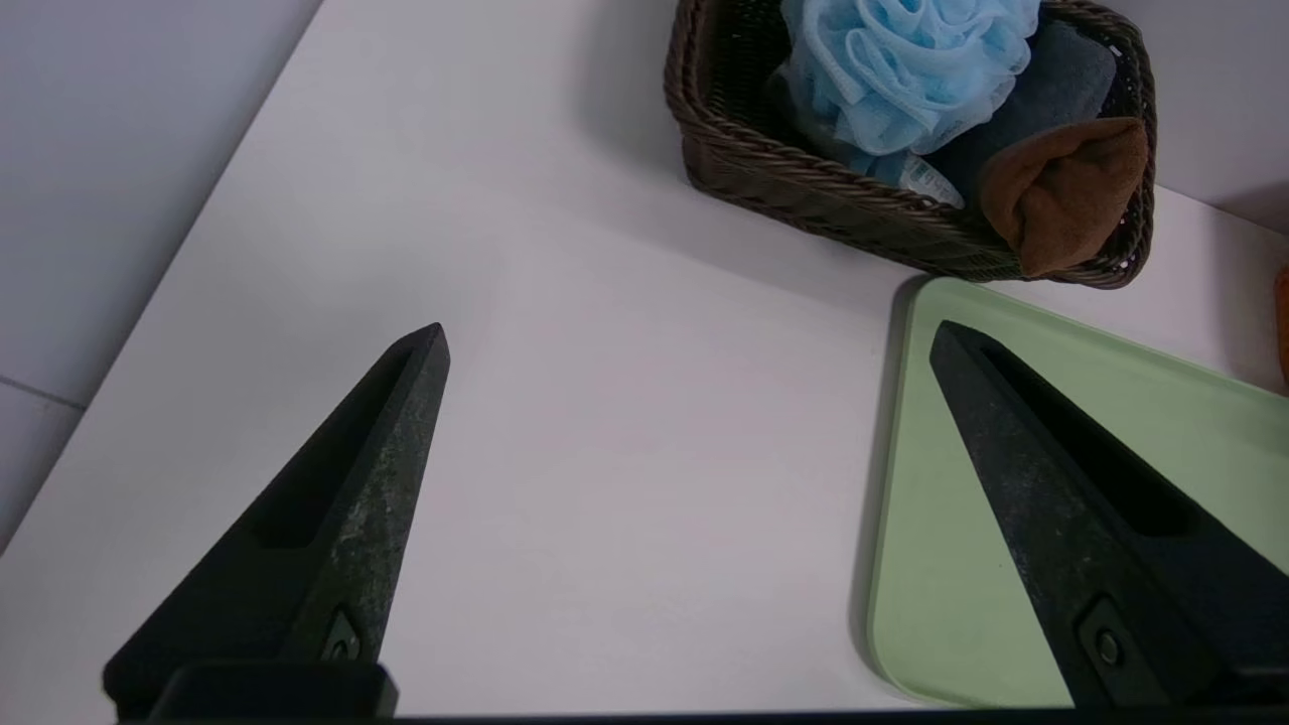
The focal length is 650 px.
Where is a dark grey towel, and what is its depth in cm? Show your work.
Pixel: (1062, 84)
Edge pixels: (961, 193), (1096, 42)
Size in pixels = sqrt((1096 - 961)^2 + (193 - 42)^2) = 203 px
Real size: about 12.7 cm
Depth = focal length * real size / size in pixels = 650 * 12.7 / 203 = 40.7 cm
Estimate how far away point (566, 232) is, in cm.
40.7
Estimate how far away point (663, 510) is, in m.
0.364
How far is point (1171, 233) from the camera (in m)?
0.514
